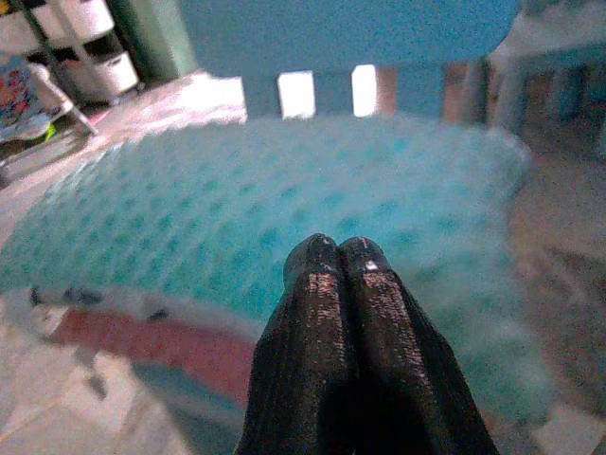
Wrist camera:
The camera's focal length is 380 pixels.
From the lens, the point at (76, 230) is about 288 millimeters away.
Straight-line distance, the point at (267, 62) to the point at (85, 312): 312 millimeters.
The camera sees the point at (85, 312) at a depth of 309 millimeters.
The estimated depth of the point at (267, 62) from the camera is 432 millimeters.
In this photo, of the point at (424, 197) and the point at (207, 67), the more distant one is the point at (207, 67).
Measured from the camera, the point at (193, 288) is 210 millimeters away.
